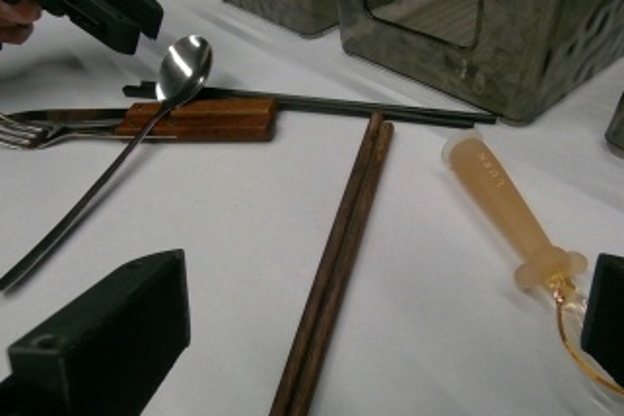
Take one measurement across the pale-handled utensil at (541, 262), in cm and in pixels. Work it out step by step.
True size: about 2.0 cm
Endpoints: (515, 281), (559, 249)
Apparent size = sqrt((559 - 515)^2 + (281 - 249)^2) = 54 px
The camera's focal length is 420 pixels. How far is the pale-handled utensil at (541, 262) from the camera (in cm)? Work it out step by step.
Distance = focal length * true size / apparent size = 420 * 2.0 / 54 = 15.6 cm
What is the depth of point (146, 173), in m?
0.233
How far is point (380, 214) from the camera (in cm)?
18.9
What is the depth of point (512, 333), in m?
0.145
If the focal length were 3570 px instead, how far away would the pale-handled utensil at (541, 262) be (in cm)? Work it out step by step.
Distance = focal length * true size / apparent size = 3570 * 2.0 / 54 = 132.2 cm
